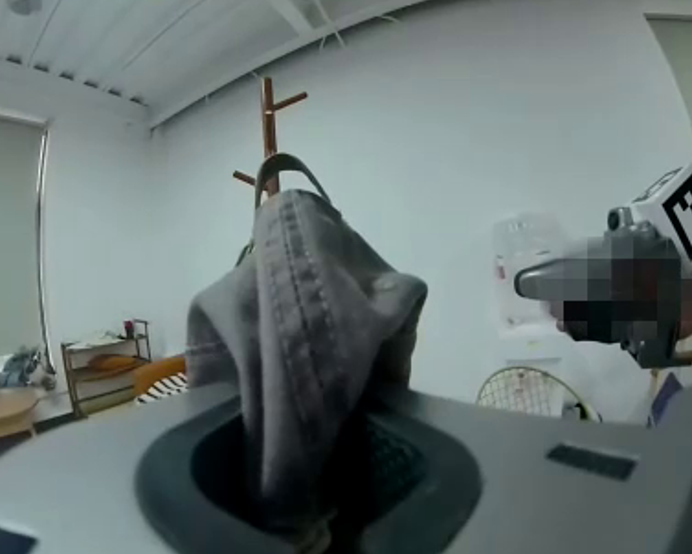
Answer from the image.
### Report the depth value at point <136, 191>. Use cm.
Its depth is about 212.1 centimeters.

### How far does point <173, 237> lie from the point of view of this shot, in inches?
87.7 inches from the camera.

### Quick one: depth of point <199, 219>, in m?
Maybe 2.104 meters.

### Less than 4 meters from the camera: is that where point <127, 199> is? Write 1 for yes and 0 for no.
1

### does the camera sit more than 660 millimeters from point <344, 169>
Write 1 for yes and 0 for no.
1

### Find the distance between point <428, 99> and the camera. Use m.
It's about 1.429 meters away.

